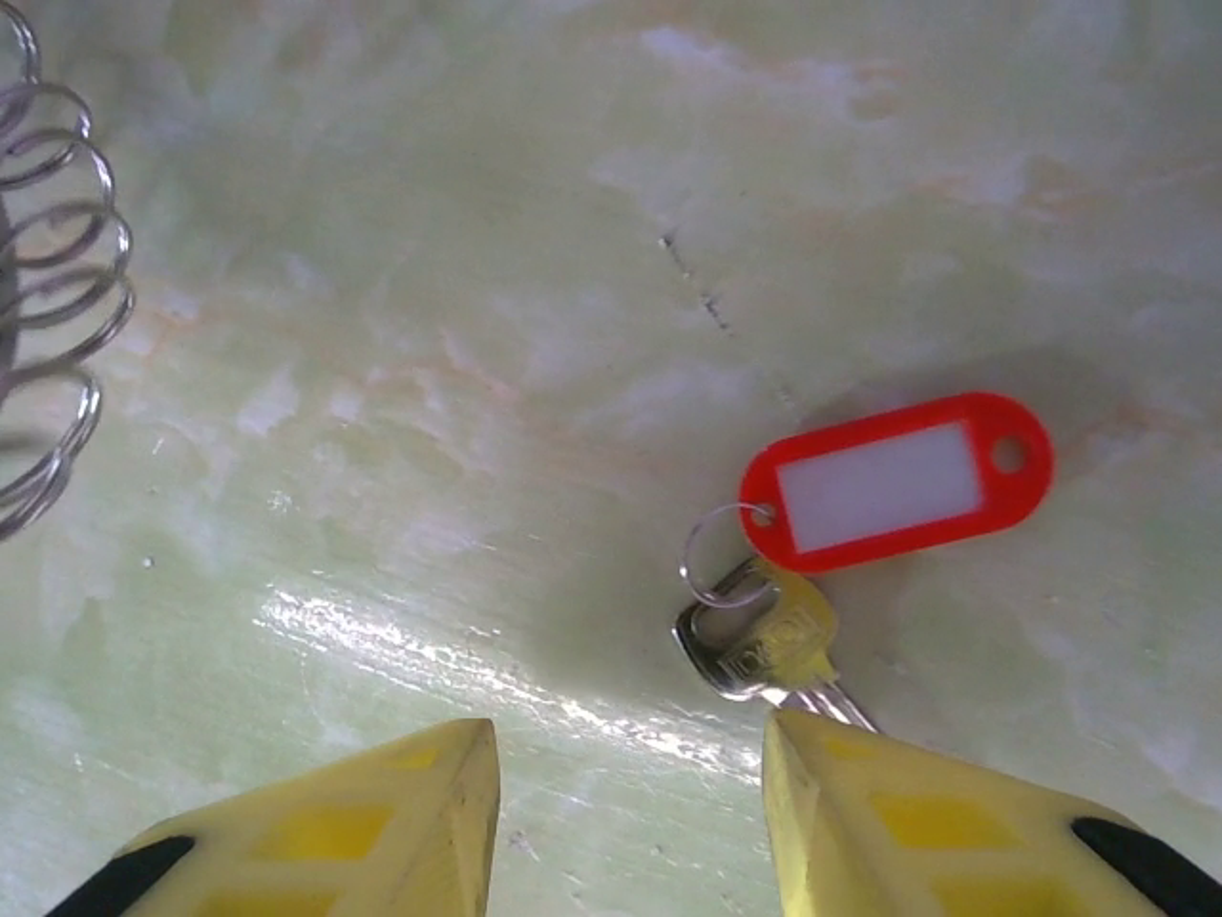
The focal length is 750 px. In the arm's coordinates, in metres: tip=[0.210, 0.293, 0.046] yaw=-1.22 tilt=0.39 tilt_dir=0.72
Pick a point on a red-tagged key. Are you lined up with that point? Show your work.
Red-tagged key: at (894, 482)
Where the gripper would land: (659, 657)
Gap right in the image ≈ 0.038 m
Gap up in the image ≈ 0.030 m
Image right, in the arm's axes = (cos(yaw), sin(yaw)) = (cos(-1.22), sin(-1.22)) = (0.344, -0.939)
Image up, in the arm's axes = (-sin(yaw), cos(yaw)) = (0.939, 0.344)
Move = gap right * image right + gap up * image up = 0.038 * (0.344, -0.939) + 0.030 * (0.939, 0.344) = (0.041, -0.025) m
New position = tip + move = (0.210, 0.293) + (0.041, -0.025) = (0.251, 0.268) m
Distance to move = sqrt(0.041^2 + (-0.025)^2) = 0.048 m
Lined up (within 0.02 m)? 0.048 >= 0.02, so no
